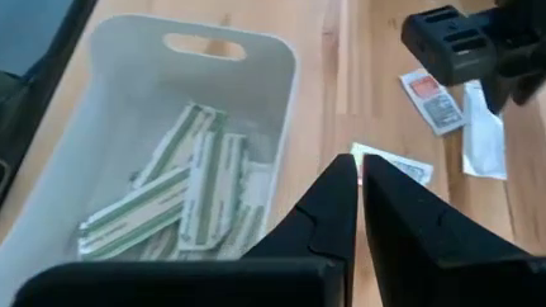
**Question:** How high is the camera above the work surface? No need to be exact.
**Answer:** It's 29cm up.

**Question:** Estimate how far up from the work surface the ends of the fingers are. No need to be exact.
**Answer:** I'd estimate 19cm.

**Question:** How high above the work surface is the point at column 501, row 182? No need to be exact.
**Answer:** Its height is 0cm.

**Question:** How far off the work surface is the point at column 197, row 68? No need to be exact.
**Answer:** Its height is 5cm.

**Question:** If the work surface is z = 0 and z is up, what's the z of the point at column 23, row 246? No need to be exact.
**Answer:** It's 4cm up.

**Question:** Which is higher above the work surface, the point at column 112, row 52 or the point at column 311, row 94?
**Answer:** The point at column 112, row 52 is higher.

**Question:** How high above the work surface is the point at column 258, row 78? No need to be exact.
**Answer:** Its height is 4cm.

